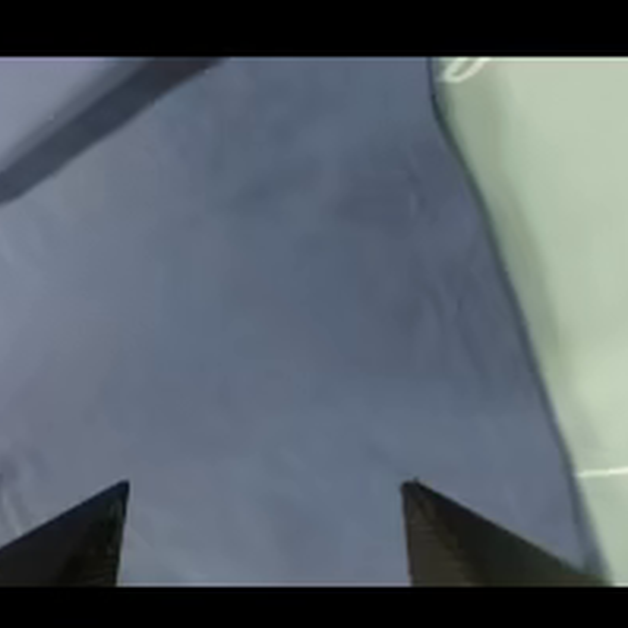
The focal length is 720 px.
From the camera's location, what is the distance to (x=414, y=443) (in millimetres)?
243

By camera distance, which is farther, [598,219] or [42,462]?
[42,462]

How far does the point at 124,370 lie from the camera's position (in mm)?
329

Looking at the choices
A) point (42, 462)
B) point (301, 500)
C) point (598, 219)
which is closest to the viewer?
point (598, 219)

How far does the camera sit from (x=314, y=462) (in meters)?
0.27

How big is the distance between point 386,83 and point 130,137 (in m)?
0.12

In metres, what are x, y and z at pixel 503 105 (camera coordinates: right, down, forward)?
(0.050, -0.056, 0.203)

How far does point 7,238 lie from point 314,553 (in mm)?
221

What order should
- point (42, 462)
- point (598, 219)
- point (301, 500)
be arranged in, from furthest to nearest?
point (42, 462) > point (301, 500) > point (598, 219)

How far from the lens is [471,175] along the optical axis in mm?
212

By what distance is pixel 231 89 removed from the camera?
10.11 inches

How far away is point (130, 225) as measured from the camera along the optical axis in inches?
11.99

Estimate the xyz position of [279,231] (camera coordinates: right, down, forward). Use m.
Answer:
(-0.012, -0.029, 0.258)

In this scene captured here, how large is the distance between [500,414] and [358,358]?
5.1 cm

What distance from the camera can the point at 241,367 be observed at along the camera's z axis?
28.3 cm

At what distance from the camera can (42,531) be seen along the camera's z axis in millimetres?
151

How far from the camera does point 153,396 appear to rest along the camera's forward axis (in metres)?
0.32

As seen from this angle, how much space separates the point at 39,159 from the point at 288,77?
15.0cm

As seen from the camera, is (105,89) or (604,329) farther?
(105,89)

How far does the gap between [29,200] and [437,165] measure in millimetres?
214

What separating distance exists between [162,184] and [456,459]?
154mm

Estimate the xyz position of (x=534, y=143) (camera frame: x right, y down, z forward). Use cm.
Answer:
(5.8, -4.5, 20.0)
